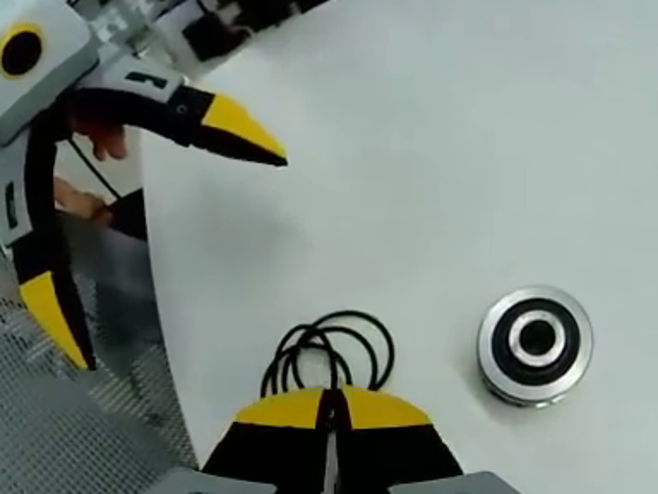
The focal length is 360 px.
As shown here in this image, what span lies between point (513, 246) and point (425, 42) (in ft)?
0.753

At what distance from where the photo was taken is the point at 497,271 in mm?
144

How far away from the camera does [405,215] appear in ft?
0.595

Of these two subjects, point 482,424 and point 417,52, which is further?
point 417,52

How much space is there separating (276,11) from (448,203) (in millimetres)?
3570

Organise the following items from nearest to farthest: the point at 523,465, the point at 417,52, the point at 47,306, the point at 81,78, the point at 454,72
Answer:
the point at 523,465 → the point at 47,306 → the point at 81,78 → the point at 454,72 → the point at 417,52

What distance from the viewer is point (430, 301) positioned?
0.490ft

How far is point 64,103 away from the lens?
0.154 m

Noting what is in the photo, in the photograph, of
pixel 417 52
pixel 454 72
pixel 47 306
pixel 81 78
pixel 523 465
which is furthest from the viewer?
pixel 417 52

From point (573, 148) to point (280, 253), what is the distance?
174mm

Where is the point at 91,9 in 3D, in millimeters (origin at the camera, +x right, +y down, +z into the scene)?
(-3491, -3303, 3549)

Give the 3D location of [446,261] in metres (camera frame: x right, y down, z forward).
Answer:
(0.052, 0.007, 0.157)

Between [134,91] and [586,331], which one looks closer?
[586,331]

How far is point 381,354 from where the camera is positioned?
0.145 metres

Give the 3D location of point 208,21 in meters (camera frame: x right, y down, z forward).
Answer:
(-1.262, -2.275, 3.040)

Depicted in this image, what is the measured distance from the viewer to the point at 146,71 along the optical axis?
16.4 cm

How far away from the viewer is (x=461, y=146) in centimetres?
19.3

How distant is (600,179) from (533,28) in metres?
0.186

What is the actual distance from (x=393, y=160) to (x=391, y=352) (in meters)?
0.116

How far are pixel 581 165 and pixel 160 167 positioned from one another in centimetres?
36.3

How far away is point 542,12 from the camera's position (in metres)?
0.247

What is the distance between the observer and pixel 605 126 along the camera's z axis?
0.156m

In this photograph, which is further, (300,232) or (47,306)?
(300,232)
